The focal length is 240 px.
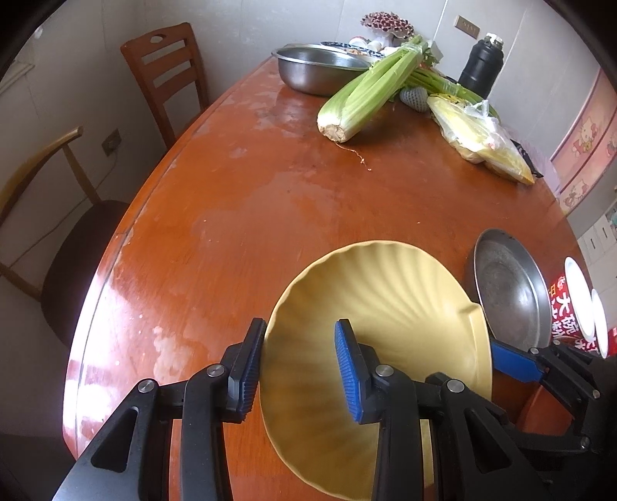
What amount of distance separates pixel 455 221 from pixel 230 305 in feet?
0.73

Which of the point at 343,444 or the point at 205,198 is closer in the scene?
the point at 343,444

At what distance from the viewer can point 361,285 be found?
14.0cm

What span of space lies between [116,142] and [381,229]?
1.09 meters

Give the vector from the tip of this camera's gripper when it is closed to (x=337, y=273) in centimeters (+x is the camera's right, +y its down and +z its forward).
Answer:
(1.9, -2.9, 0.4)

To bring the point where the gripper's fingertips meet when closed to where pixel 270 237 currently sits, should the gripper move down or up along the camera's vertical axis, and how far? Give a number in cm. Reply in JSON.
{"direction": "up", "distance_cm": 5.4}

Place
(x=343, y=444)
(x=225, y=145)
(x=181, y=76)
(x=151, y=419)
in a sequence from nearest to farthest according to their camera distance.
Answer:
(x=151, y=419), (x=343, y=444), (x=225, y=145), (x=181, y=76)

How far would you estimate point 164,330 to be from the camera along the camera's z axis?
4.99 inches

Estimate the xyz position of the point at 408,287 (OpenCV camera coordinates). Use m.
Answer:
(0.066, 0.015, 0.142)

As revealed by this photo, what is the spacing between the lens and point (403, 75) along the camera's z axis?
0.23 m

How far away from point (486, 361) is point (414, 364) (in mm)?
51

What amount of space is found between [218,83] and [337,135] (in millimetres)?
999

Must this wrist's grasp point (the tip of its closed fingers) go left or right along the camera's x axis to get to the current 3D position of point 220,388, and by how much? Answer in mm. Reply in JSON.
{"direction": "left", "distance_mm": 29}

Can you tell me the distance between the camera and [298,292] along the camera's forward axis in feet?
0.40

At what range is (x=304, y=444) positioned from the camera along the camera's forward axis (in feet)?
0.29

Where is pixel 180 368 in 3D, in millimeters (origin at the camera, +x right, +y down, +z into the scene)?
(-73, 62, 117)

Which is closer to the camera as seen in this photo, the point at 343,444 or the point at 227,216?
the point at 343,444

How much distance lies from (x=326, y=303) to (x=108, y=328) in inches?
5.93

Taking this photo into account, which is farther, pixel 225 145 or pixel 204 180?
pixel 225 145

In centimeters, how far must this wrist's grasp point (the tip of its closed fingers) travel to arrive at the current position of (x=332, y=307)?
1.9

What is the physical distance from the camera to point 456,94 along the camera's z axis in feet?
1.04

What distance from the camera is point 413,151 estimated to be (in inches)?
10.23

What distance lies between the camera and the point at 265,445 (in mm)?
103

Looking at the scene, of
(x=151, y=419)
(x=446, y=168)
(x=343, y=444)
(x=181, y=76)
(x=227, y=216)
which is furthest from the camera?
(x=181, y=76)

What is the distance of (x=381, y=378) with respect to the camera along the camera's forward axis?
0.238ft

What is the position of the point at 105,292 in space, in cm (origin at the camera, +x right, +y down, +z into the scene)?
(-14.7, 2.1, 13.0)

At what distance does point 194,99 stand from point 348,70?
3.071ft
